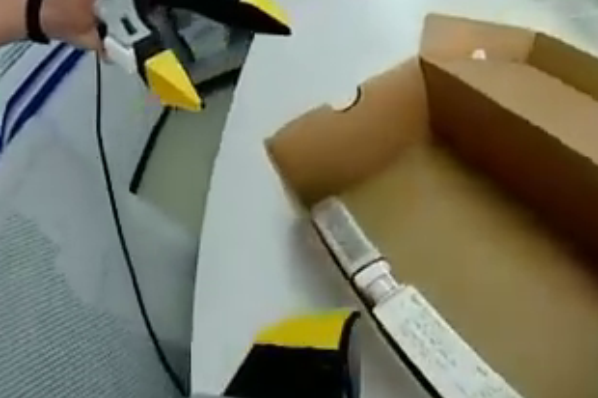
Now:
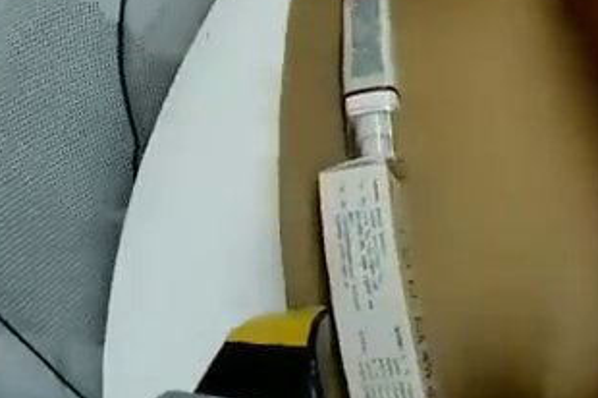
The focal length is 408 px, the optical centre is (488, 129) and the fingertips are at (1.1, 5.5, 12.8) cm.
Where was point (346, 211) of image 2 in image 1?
[402, 320]
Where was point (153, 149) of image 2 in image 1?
[195, 363]
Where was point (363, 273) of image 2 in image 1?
[435, 347]
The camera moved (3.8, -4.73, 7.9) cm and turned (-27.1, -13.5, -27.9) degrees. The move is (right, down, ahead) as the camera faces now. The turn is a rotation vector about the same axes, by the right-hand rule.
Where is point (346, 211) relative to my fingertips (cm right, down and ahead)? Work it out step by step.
In image 1: (402, 320)
Lens distortion: too large to triangulate
Depth ≈ 14.1 cm
Right of the camera ≈ -5.2 cm
Down from the camera ≈ 3.0 cm
From the fingertips = (right, down, depth) − fingertips = (-5.2, 3.0, 14.1) − (1.1, 5.5, 12.8) = (-6.3, -2.5, 1.3) cm
Is that point where the fingertips would close? no
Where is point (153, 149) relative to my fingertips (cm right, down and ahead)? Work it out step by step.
In image 1: (195, 363)
Lens distortion: too large to triangulate
Depth ≈ 21.5 cm
Right of the camera ≈ -23.6 cm
Down from the camera ≈ 1.4 cm
From the fingertips = (right, down, depth) − fingertips = (-23.6, 1.4, 21.5) − (1.1, 5.5, 12.8) = (-24.7, -4.1, 8.7) cm
Is that point where the fingertips would close? no
